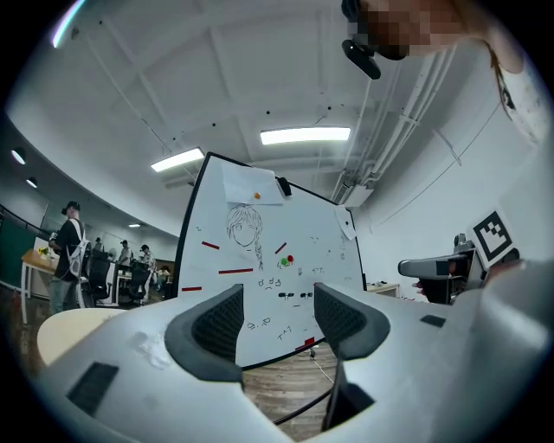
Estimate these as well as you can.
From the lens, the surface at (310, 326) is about 51 centimeters away.
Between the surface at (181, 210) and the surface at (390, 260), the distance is 612 centimeters.
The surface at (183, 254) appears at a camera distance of 37 centimeters.
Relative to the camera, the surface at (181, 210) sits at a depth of 381 centimeters.
